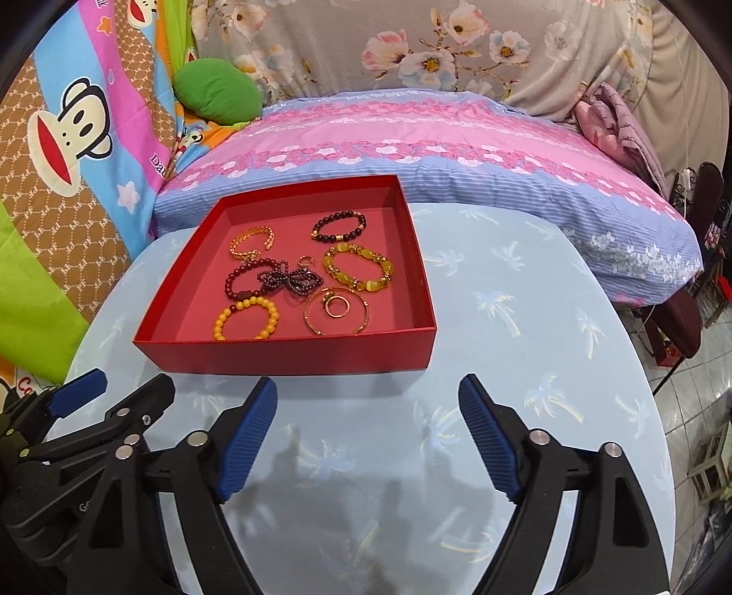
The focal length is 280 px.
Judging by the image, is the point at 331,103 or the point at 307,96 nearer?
the point at 331,103

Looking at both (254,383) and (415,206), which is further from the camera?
(415,206)

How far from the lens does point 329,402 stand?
0.191 m

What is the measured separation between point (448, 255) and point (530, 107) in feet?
3.409

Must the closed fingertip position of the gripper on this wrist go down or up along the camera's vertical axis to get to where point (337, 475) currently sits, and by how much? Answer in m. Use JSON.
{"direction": "down", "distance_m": 0.069}

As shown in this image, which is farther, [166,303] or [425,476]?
[166,303]

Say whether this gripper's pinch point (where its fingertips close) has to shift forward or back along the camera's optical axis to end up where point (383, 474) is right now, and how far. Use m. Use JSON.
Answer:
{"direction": "forward", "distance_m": 0.026}

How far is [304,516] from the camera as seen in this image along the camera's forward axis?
0.455 ft

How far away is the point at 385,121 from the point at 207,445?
72.2 centimetres

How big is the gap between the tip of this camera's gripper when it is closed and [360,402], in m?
0.067

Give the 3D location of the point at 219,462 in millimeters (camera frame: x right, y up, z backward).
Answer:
(-41, -43, -62)

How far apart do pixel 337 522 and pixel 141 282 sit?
381 mm

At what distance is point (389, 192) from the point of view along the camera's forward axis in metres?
0.339

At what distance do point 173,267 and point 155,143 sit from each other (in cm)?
44.0

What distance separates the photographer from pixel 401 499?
0.144m

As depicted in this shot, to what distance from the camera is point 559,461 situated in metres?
0.055

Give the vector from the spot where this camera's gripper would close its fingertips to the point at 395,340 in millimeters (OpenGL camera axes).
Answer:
(16, 17, -42)

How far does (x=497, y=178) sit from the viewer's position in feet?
1.187

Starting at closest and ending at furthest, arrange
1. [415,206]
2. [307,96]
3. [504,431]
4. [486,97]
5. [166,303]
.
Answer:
[504,431] → [166,303] → [415,206] → [486,97] → [307,96]

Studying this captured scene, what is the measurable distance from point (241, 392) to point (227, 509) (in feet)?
0.304

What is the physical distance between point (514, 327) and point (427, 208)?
20.4 cm

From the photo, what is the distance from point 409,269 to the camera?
26.1cm

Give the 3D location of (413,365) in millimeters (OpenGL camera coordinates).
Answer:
(32, -41, -196)

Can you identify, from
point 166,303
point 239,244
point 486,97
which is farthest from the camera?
point 486,97

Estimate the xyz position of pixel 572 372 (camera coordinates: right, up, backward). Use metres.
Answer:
(0.169, -0.053, -0.185)

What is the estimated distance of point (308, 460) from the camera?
0.164 m

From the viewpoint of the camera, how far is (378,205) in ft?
1.159
